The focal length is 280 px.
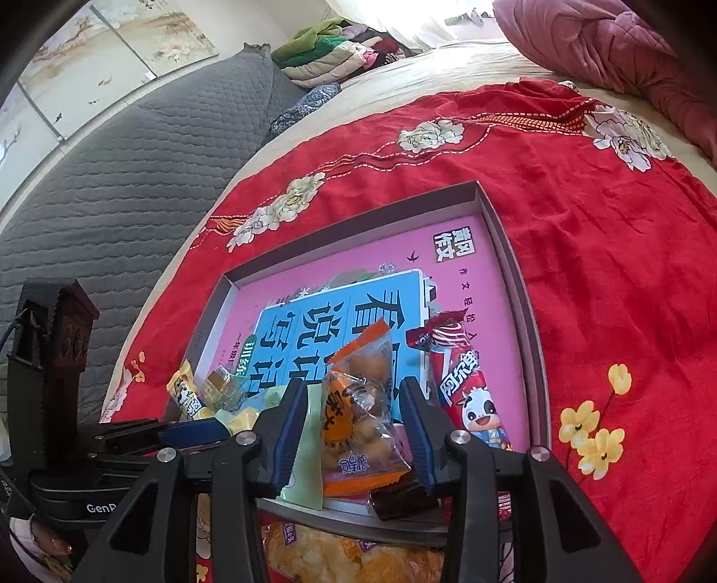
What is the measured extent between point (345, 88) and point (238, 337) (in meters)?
1.383

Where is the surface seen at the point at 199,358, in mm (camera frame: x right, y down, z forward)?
(-174, 50, 268)

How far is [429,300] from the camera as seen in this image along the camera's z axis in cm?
18.2

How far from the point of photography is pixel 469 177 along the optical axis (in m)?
0.226

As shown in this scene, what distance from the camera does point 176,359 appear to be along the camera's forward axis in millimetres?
322

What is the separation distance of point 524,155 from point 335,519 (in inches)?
12.84

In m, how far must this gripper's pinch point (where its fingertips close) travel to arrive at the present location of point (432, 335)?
0.047

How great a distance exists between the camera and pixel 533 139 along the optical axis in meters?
0.204

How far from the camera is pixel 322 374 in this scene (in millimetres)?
191

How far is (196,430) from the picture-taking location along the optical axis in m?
0.158

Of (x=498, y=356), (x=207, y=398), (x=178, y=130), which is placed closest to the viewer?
(x=498, y=356)

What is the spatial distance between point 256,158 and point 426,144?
2.433 ft

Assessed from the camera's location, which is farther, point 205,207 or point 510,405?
point 205,207

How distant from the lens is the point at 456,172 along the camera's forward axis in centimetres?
23.9

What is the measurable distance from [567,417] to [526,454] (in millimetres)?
63

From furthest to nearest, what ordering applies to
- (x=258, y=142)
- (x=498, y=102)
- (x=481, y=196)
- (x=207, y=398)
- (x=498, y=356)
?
(x=258, y=142)
(x=498, y=102)
(x=207, y=398)
(x=481, y=196)
(x=498, y=356)

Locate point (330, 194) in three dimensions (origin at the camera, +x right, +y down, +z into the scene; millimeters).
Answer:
(-32, -152, 327)

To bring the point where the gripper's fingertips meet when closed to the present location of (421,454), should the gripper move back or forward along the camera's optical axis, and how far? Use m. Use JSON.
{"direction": "back", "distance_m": 0.051}

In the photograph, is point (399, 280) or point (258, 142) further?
point (258, 142)

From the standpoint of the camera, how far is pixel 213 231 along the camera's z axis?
20.51 inches

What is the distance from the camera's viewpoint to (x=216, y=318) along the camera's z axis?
298mm

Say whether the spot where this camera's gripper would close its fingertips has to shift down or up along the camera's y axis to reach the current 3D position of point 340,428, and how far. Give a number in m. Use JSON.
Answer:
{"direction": "down", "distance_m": 0.021}

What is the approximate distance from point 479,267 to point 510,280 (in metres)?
0.033

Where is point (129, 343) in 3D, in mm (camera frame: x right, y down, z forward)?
(-534, 69, 487)

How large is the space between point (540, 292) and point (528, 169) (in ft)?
0.438

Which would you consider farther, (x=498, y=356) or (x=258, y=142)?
(x=258, y=142)

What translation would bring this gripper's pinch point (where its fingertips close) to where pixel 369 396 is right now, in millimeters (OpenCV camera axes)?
(6, 3, -3)
